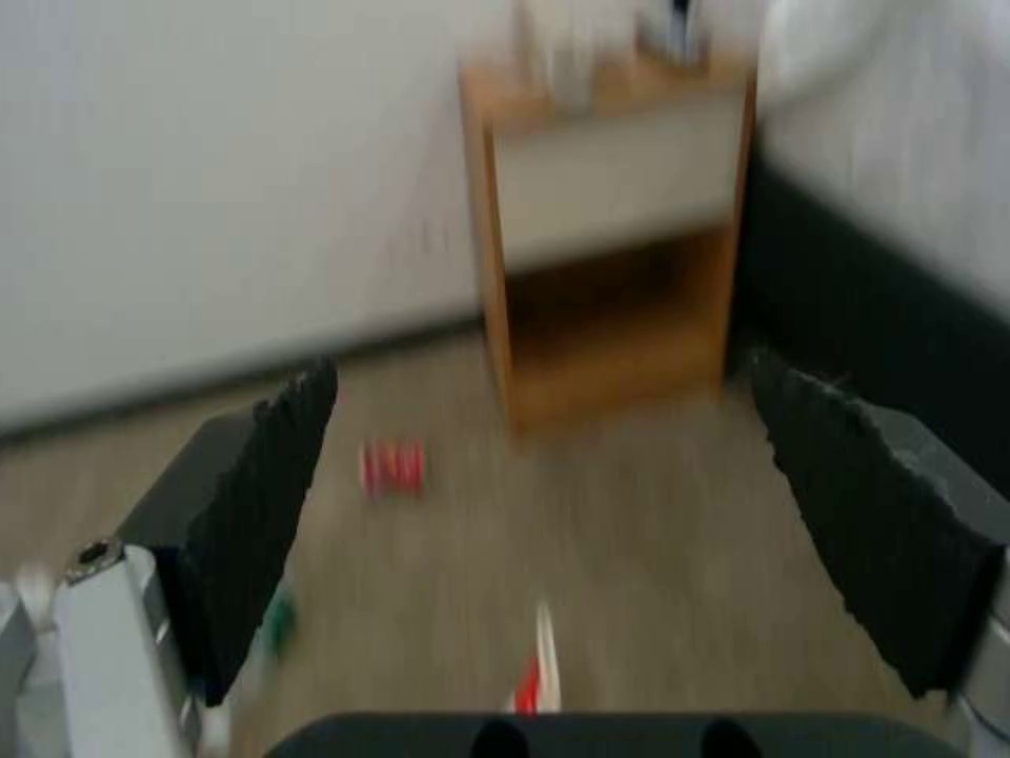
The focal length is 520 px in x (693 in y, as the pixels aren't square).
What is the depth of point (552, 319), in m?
1.033
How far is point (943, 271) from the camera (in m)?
0.516
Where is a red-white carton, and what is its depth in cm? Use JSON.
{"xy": [536, 675], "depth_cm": 61.4}
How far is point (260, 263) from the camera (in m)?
0.999
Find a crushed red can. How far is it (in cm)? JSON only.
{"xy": [391, 469], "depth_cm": 88.0}
